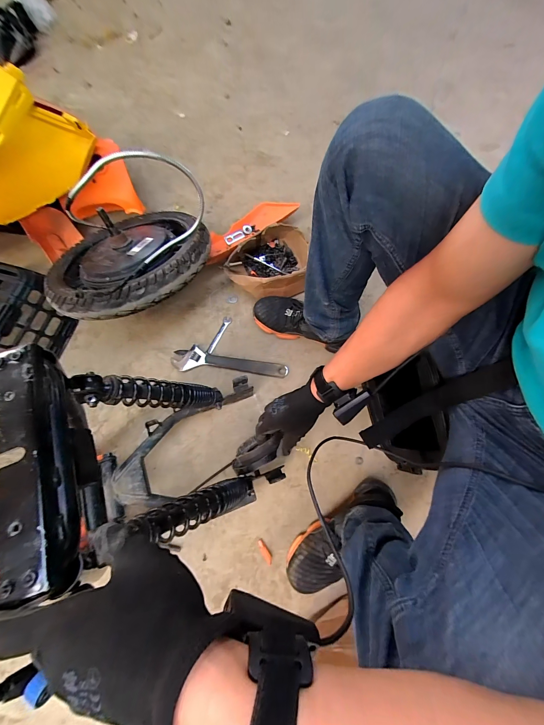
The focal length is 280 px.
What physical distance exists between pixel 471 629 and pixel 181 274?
62.5 centimetres

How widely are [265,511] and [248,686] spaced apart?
514 millimetres

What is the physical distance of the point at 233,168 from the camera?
2.845 feet

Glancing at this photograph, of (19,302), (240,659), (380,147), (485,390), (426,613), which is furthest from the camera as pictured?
(19,302)

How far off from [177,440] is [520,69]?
174.9cm

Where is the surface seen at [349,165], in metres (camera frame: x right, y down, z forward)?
(0.087, -0.220, 0.293)

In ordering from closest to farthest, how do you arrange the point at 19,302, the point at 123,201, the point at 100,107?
the point at 19,302, the point at 123,201, the point at 100,107

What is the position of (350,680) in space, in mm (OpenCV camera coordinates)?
(44, 173, 156)

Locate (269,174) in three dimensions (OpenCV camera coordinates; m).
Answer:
(-0.005, -0.604, 0.855)

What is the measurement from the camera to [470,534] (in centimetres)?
26.3

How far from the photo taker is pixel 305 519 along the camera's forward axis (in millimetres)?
623

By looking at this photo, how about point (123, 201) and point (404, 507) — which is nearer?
point (404, 507)

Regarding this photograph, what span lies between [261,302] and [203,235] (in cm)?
20.7

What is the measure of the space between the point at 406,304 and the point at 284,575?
0.606 m

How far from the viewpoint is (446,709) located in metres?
0.143

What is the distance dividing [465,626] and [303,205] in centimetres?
93.0

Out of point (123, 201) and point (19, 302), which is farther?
point (123, 201)

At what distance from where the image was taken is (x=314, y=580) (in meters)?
0.547

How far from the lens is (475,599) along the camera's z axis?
0.213 metres

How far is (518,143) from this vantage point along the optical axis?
191 mm

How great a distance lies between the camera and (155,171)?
0.798 m

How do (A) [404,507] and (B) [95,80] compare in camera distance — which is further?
(B) [95,80]

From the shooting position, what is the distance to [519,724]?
13.5 centimetres
